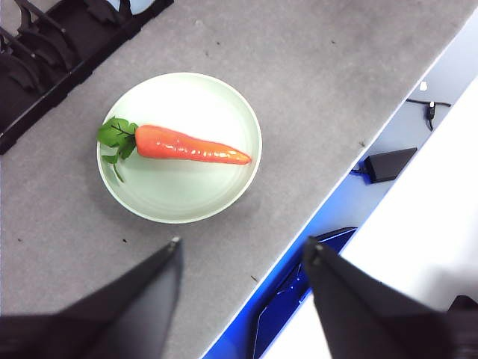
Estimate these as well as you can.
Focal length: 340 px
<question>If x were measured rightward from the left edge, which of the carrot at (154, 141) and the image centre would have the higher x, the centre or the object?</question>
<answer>The centre.</answer>
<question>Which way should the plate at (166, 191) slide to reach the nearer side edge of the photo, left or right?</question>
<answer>Left.</answer>
